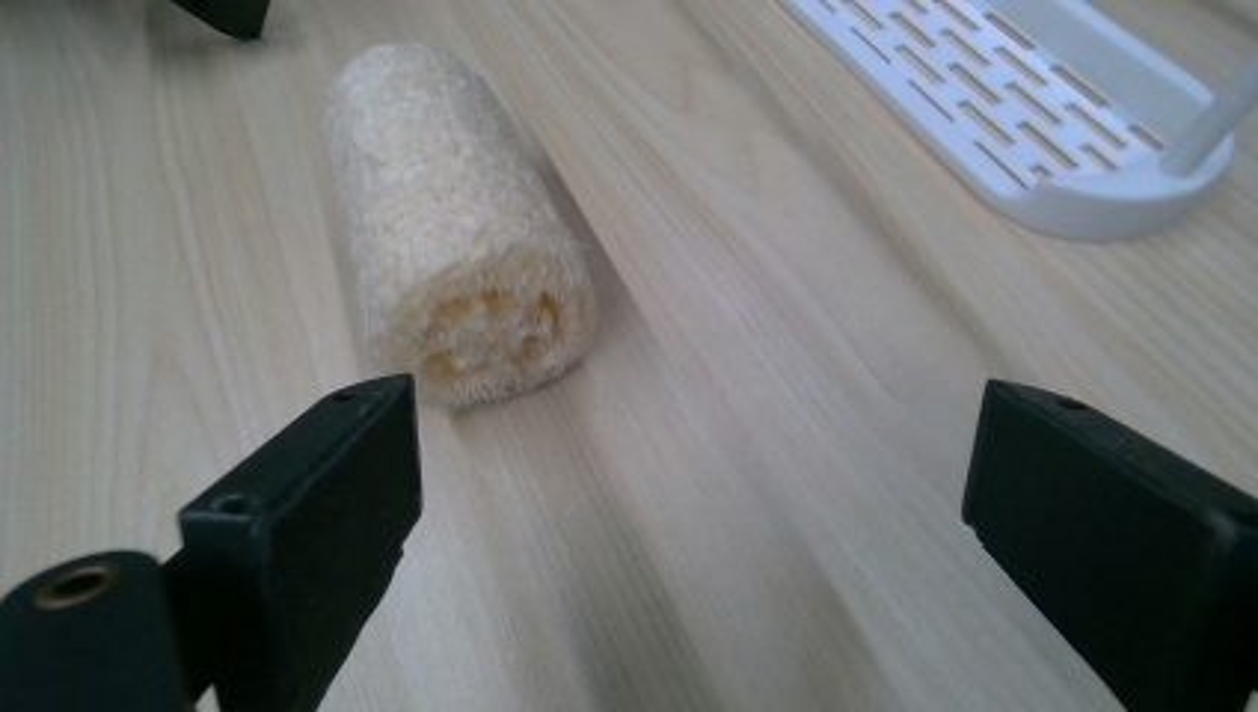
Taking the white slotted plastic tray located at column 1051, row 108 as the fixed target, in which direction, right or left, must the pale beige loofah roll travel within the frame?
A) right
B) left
A) right
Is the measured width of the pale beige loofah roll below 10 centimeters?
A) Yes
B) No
A) Yes
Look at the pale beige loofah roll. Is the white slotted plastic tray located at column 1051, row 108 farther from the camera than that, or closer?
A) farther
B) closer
A) farther
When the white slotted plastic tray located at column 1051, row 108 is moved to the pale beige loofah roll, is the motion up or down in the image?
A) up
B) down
B) down
